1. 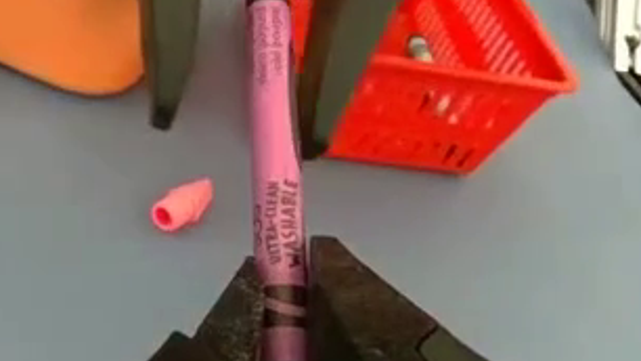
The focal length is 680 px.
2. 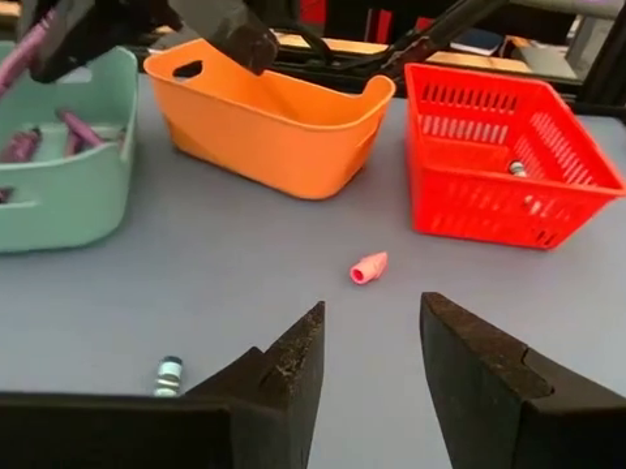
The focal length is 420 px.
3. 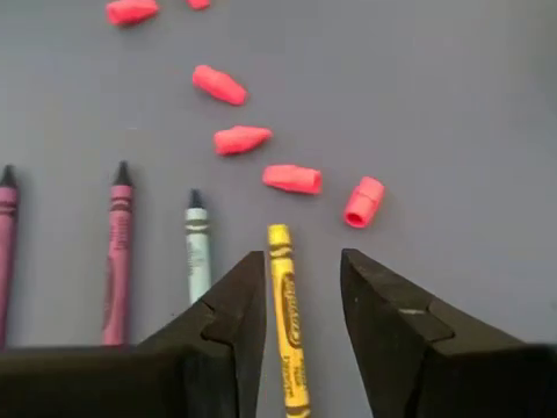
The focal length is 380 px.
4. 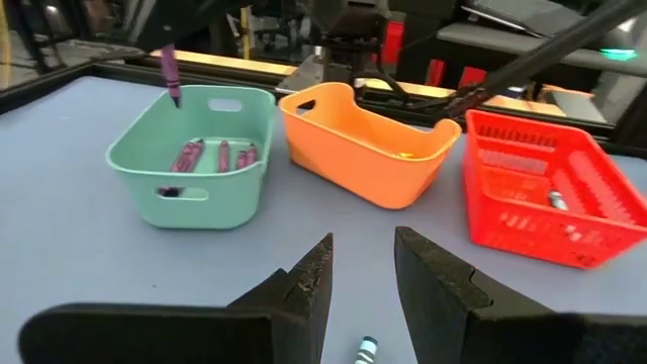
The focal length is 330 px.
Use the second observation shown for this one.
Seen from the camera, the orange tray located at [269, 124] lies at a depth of 9.7 inches.
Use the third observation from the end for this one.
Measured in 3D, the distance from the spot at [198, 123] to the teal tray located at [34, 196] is 4.4 inches.
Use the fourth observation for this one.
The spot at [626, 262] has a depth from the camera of 10.1 inches.
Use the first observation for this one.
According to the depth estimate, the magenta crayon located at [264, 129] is 4.6 inches from the camera.
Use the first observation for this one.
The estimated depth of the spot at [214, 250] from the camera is 8.8 inches.
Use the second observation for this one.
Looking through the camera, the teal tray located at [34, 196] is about 7.7 inches away.
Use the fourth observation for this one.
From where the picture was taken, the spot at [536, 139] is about 12.8 inches away.
